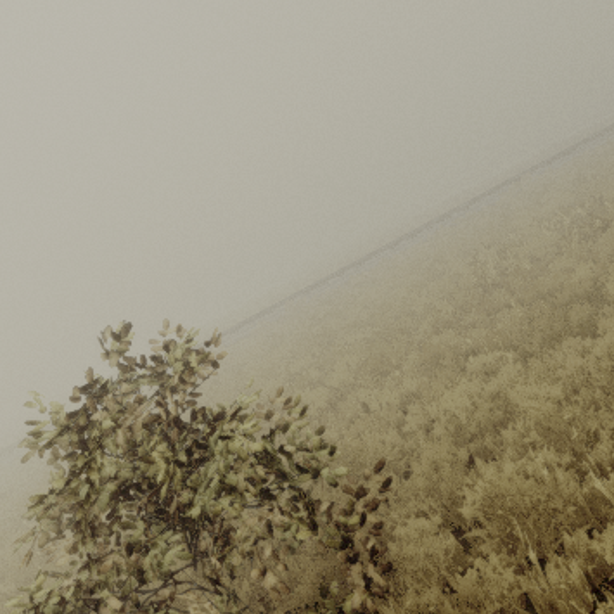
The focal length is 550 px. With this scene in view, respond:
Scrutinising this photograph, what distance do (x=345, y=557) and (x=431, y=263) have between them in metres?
14.4

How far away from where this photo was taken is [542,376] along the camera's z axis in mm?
6210

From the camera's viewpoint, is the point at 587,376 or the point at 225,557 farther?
the point at 587,376

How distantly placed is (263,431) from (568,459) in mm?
6586

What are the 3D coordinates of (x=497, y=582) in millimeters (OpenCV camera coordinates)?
(1415, 2054, 4351)

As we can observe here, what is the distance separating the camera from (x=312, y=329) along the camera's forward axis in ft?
61.4

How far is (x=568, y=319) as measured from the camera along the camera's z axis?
800 cm

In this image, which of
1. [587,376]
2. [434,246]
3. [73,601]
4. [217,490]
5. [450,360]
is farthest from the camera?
[434,246]

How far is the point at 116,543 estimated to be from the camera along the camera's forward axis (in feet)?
14.7

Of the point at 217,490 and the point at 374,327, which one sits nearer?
the point at 217,490

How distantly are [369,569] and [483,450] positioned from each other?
250 cm

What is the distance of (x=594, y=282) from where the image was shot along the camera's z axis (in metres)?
9.16

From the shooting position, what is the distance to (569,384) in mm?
6296

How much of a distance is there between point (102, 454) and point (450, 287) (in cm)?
1094

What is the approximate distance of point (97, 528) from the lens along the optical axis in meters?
4.33

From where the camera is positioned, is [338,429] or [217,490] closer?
[217,490]

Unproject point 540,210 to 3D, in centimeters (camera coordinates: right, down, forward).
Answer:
(792, -334, 1923)

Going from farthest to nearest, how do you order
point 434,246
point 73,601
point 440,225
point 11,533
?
1. point 440,225
2. point 434,246
3. point 11,533
4. point 73,601

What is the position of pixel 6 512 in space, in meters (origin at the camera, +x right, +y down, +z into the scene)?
(-8.25, 5.60, 14.98)

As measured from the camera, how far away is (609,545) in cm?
398

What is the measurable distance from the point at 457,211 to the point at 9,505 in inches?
979

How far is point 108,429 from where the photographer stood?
4.49 meters
